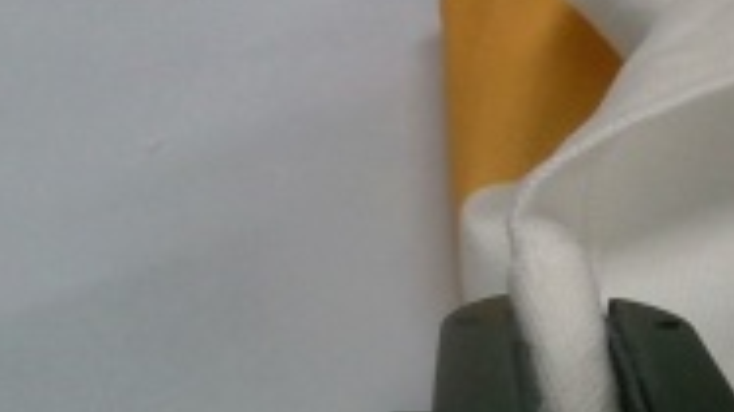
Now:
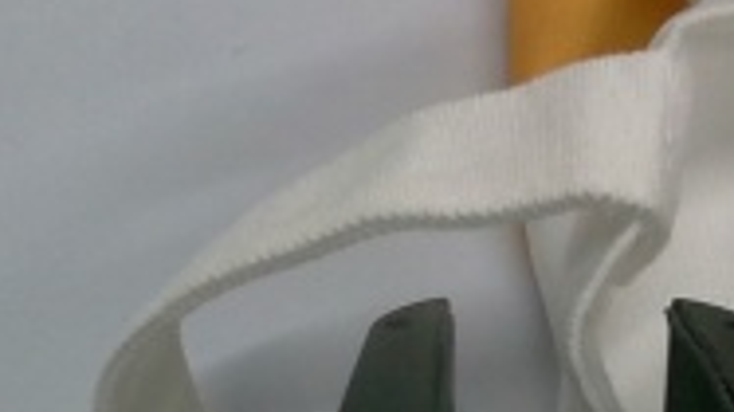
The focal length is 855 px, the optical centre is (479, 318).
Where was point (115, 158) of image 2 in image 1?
[8, 282]
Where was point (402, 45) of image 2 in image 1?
[332, 125]
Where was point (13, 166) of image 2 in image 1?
out of view
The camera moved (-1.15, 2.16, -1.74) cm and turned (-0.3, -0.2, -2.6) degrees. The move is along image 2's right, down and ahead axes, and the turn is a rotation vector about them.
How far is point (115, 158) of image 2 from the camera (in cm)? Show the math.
Same point in image 1: (8, 282)
Lens distortion: small
Corrected for the turn = (8, 282) rotated by (0.3, 0.2, 2.6) degrees = (14, 256)
Parallax in x = 14 - 115 = -101 px
Pixels from centre = 14 - 479 = -465 px
Depth = (focal length * move right - pixels from centre * move ahead) / parallax = (855 * (-1.15) - (-465) * (-1.74)) / (-101) = (-983.25 - 809.1) / (-101) = -1792.35 / (-101) = 17.7 cm
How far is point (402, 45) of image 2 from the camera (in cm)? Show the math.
Same point in image 1: (332, 125)
Lens distortion: small
Corrected for the turn = (332, 125) rotated by (0.3, 0.2, 2.6) degrees = (344, 114)
Parallax in y = 114 - 45 = 69 px
Pixels from centre = 114 - 318 = -204 px
Depth = (focal length * move down - pixels from centre * move ahead) / parallax = (855 * 2.16 - (-204) * (-1.74)) / 69 = (1846.8 - 354.96) / 69 = 1491.84 / 69 = 21.6 cm
